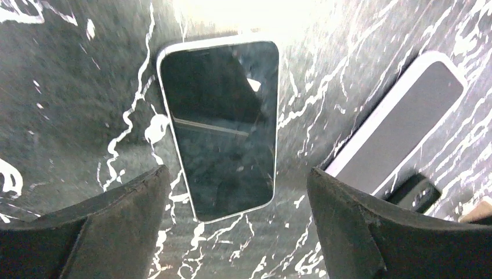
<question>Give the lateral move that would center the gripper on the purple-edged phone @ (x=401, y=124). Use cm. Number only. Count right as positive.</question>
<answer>14.3</answer>
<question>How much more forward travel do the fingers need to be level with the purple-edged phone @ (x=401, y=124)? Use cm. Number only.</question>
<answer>7.0</answer>
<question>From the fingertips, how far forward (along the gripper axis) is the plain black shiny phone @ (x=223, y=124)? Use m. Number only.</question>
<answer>0.039</answer>
